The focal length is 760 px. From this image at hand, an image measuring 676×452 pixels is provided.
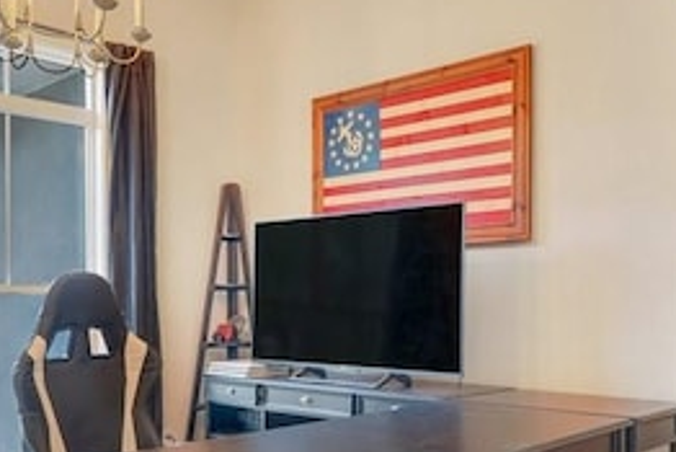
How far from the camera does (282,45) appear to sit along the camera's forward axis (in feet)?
14.6

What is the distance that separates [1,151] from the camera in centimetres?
379

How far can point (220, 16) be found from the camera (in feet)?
15.3

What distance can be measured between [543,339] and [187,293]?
6.83 ft

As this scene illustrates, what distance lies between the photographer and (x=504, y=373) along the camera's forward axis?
326cm

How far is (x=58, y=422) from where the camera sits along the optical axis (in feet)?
7.84

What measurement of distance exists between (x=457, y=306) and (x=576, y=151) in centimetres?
82

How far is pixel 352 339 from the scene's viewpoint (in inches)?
128

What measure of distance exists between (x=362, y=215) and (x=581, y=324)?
1.02m

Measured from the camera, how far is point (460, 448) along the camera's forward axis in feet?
6.09

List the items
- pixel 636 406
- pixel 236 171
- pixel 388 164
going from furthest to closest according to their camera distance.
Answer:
pixel 236 171 > pixel 388 164 > pixel 636 406

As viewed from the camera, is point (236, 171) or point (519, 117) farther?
point (236, 171)

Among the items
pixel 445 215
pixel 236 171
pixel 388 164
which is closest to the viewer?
pixel 445 215

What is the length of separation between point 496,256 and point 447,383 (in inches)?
23.8

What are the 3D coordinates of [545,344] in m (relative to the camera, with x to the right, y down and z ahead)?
(0.88, 0.51, 3.14)

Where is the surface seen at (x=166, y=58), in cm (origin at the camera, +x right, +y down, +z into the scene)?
(-95, -91, 435)

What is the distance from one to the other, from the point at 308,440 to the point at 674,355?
1563 mm

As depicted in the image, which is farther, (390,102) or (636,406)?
(390,102)

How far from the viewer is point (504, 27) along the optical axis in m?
3.43

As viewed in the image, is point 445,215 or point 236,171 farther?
point 236,171

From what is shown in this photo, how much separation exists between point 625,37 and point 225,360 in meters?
2.63

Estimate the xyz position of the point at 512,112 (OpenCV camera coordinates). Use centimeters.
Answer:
(75, -47, 333)

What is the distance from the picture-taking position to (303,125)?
427cm
